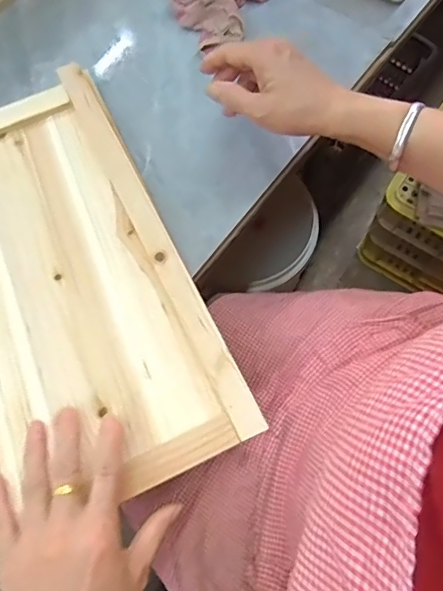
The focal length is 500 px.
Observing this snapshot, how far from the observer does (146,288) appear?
48.3cm

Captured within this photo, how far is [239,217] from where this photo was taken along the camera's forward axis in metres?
0.533

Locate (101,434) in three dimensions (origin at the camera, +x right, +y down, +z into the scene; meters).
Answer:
(-0.093, 0.107, 0.407)

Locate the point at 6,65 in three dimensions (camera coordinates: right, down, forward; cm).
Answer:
(-26.6, -28.7, 61.2)

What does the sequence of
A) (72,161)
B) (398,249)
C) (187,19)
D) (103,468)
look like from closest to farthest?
(103,468) → (72,161) → (187,19) → (398,249)

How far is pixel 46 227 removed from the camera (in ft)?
1.685

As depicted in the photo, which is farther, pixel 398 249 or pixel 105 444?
pixel 398 249

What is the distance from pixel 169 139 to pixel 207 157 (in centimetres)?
5.0

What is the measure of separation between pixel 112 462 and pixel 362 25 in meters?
0.558

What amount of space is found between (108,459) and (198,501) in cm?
18.1

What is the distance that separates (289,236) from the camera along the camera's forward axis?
36.08 inches

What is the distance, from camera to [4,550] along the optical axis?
0.372m

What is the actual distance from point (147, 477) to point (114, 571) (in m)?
0.076

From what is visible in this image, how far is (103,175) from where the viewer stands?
1.701 feet

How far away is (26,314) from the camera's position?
490mm

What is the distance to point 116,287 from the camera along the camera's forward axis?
48.8cm

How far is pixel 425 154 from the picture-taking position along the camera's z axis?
1.265 feet

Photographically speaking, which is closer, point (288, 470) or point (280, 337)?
point (288, 470)

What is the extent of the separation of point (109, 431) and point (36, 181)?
0.280 metres

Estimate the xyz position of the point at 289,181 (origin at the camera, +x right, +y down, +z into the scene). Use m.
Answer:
(0.121, -0.204, 0.868)

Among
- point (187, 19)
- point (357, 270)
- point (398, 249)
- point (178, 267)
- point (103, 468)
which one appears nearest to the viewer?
point (103, 468)

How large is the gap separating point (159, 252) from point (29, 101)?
24.7 cm

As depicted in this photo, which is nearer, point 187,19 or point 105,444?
point 105,444
